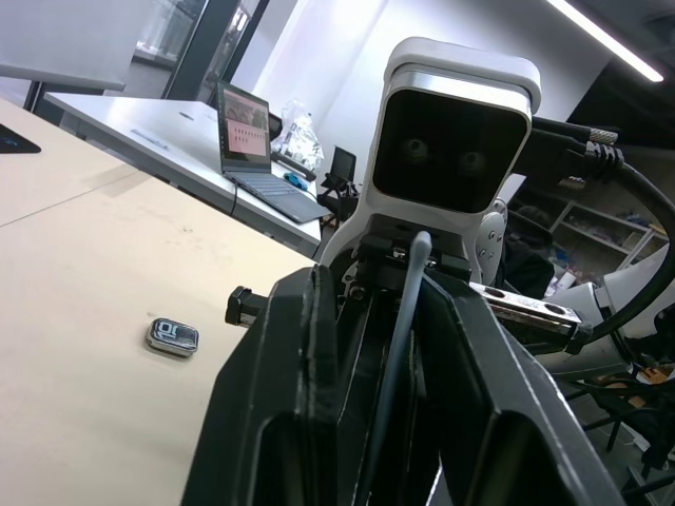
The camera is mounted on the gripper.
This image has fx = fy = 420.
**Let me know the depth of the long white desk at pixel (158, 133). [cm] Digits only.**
102.4

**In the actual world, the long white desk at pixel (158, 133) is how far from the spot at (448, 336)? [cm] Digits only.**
109.9

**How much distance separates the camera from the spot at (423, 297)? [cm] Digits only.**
8.3

